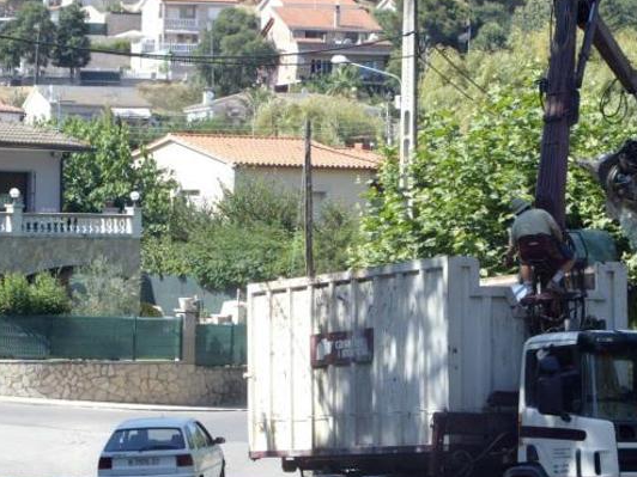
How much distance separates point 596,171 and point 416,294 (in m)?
4.10

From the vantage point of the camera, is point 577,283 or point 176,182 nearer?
point 577,283

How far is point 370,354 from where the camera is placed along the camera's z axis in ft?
59.4

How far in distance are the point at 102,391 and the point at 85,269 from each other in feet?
26.4

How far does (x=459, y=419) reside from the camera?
1633 centimetres

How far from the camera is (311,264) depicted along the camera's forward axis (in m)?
43.6

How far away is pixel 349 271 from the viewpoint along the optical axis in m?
18.9

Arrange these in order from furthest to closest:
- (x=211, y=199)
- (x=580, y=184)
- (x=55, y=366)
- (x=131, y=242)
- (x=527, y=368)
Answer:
(x=211, y=199), (x=131, y=242), (x=55, y=366), (x=580, y=184), (x=527, y=368)

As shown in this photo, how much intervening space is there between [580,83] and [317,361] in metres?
4.45

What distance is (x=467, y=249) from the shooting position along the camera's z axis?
26.3 m

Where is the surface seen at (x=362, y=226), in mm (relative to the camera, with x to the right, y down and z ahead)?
(800, -219, 30477)

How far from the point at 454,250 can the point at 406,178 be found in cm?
289

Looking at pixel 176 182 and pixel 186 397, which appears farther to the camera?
pixel 176 182

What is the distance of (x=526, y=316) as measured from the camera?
1670 centimetres

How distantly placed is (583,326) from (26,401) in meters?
29.3

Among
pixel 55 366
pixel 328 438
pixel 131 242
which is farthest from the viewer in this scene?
pixel 131 242

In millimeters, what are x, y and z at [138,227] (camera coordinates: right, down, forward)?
(-5822, -349, 54132)

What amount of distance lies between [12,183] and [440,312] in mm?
41428

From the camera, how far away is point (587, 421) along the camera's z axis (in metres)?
14.9

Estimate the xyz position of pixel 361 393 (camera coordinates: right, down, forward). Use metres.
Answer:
(0.47, 1.72, 18.38)

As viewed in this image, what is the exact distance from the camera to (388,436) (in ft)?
58.0

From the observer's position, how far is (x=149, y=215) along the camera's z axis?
69914 mm

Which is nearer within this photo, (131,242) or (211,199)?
(131,242)
